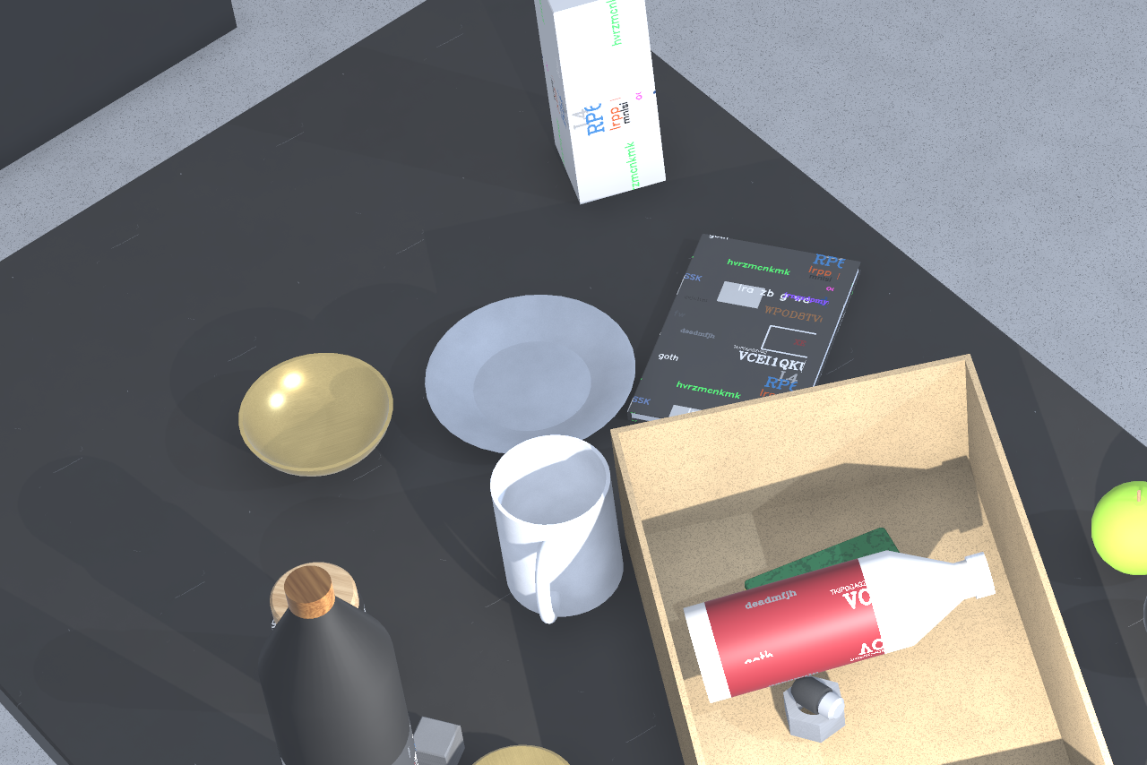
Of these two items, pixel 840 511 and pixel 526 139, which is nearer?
pixel 840 511

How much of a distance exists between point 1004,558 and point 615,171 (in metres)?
0.482

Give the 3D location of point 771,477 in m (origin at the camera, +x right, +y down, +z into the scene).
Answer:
(0.142, 0.069, 2.905)

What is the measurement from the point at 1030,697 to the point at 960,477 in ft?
0.671

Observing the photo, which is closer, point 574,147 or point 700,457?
point 700,457

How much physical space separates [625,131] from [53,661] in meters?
0.606

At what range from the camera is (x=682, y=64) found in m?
4.591

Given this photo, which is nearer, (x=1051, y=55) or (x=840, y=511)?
(x=840, y=511)

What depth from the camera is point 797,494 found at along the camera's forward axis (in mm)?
2924

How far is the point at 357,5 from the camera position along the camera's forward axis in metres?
4.709

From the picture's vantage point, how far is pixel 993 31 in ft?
15.015

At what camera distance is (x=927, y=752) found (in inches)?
109.22

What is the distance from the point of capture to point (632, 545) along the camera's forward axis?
286.6cm

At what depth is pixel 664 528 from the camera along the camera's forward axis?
292.4 centimetres

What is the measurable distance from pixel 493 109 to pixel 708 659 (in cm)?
65.8

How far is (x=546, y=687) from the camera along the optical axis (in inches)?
112.09

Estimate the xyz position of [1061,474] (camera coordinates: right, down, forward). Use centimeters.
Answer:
(35.3, 6.7, 292.8)
